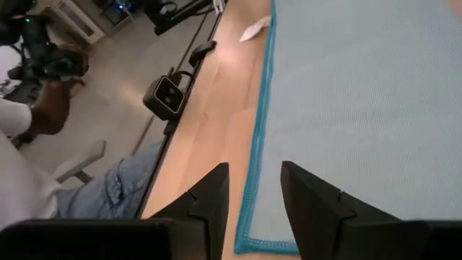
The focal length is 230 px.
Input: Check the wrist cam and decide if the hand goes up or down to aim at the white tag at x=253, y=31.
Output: up
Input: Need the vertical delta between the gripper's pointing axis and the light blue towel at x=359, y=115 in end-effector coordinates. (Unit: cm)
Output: up by 0.3 cm
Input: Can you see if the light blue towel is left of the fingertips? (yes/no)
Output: no
